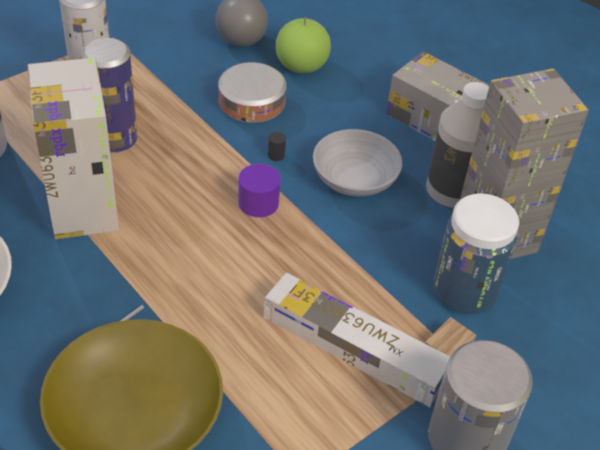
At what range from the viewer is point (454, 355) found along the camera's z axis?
0.830m

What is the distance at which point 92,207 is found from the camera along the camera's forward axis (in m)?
1.019

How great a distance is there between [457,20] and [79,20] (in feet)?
1.798

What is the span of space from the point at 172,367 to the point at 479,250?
320 millimetres

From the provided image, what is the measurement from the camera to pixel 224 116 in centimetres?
119.8

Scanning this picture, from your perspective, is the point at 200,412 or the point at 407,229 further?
the point at 407,229

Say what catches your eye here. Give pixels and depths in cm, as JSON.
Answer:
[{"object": "bowl", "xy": [357, 162], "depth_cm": 114.8}, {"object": "can", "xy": [115, 91], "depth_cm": 106.9}]

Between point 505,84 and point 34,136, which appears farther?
point 34,136

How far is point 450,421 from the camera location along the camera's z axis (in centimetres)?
83.5

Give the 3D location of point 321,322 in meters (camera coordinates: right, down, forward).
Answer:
(0.021, 0.096, 0.939)

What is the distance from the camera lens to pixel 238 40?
126.4cm

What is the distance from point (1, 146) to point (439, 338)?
557 millimetres

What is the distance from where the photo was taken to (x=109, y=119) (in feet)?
3.596

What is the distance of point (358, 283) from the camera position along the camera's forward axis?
1.022 metres

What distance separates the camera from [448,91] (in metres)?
1.155

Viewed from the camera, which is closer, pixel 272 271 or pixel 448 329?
pixel 448 329

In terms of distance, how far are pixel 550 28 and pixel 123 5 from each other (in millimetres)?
612

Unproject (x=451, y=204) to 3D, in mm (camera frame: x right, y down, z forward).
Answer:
(175, -24, 1107)
